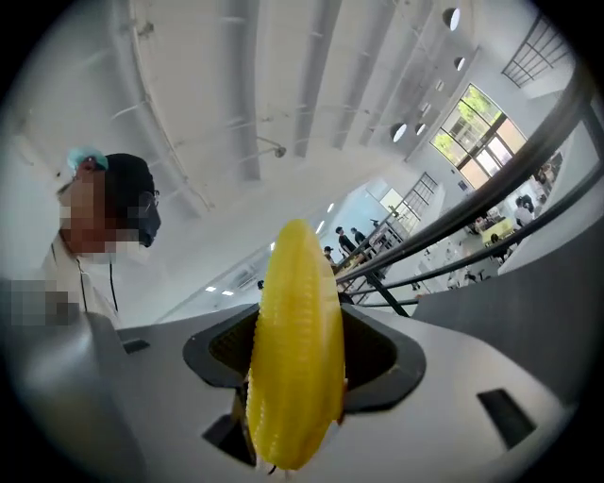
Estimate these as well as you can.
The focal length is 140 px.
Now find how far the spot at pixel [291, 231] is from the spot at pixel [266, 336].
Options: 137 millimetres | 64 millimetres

64 millimetres

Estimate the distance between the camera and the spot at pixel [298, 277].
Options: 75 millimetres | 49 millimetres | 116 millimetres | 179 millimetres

75 millimetres

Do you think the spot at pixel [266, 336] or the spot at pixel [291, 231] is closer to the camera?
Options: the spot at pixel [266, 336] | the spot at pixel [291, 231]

the spot at pixel [266, 336]

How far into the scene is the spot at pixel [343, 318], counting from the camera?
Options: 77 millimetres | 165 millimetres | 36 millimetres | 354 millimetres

77 millimetres

